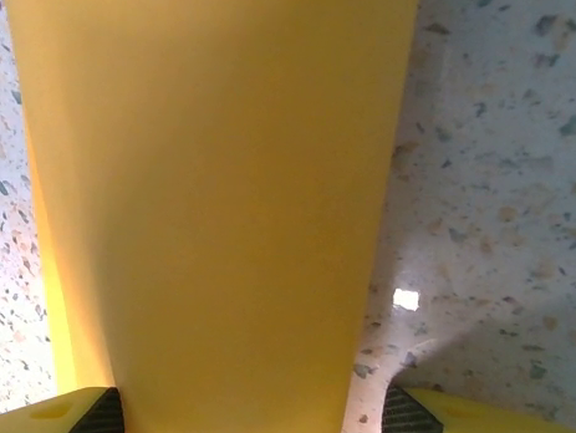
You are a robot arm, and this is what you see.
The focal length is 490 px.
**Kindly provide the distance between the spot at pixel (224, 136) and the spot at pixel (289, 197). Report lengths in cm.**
1.2 centimeters

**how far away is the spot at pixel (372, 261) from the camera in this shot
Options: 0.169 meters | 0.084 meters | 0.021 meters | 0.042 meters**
0.084 meters

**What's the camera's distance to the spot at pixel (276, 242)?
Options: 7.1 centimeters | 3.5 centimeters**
7.1 centimeters

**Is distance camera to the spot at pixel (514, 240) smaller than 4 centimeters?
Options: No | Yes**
No

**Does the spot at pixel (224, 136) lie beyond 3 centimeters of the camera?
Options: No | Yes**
Yes

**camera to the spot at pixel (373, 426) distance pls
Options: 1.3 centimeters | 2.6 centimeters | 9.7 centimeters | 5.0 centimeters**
9.7 centimeters

